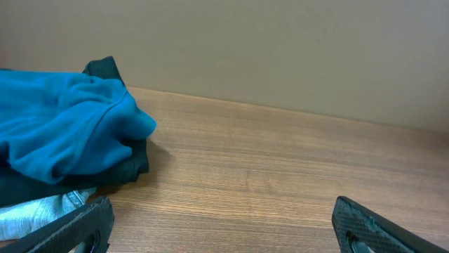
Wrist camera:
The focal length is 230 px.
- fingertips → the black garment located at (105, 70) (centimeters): 37
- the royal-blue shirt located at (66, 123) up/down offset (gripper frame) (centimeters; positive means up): -3
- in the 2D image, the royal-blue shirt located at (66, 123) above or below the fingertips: above
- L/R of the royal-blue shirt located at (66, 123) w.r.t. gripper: left
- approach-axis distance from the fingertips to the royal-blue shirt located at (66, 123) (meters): 0.15
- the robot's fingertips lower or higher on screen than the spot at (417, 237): higher
